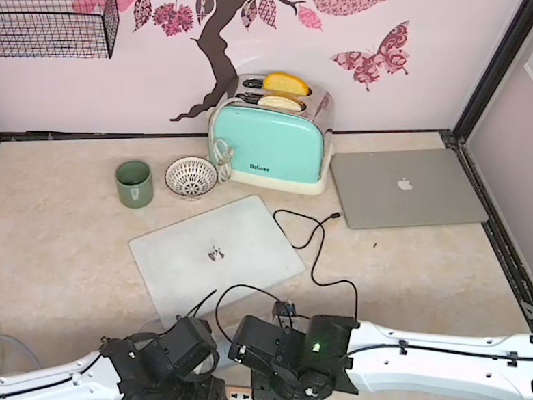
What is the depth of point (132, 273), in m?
0.991
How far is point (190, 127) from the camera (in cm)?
124.7
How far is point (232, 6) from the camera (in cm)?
102.3
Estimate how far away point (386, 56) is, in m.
1.120
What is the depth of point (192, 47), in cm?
109.4
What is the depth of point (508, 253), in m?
1.065
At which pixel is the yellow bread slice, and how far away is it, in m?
(274, 83), 1.067 m
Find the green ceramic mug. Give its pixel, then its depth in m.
(134, 178), 1.085 m
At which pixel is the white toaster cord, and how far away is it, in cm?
(223, 156), 104.5 cm
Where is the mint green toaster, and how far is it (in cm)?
(277, 139), 102.2 cm
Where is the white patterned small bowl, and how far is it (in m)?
(190, 177), 1.132 m
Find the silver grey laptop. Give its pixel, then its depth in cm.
(375, 189), 111.5 cm
